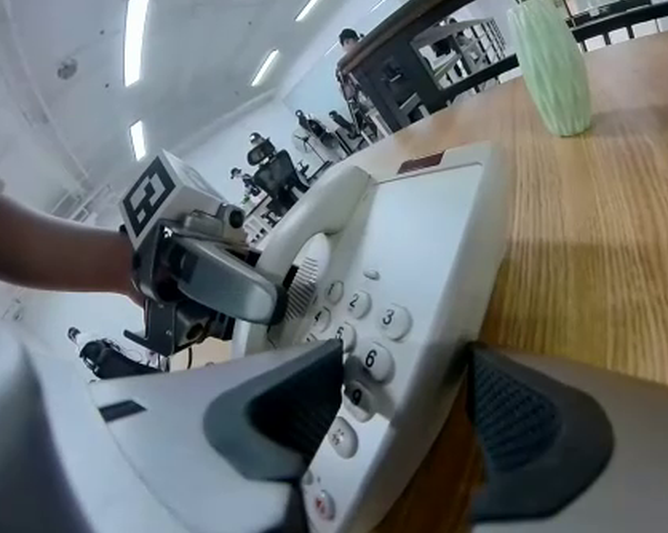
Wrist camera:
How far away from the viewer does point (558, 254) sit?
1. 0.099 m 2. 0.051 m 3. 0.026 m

1

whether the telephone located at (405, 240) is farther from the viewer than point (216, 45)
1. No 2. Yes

1

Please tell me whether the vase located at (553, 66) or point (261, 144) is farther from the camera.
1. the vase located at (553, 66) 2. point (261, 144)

2

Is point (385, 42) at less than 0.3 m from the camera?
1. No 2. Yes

1

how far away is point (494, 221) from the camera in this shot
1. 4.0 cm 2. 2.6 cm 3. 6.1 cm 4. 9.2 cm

4

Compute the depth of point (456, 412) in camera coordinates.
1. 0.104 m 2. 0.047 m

1

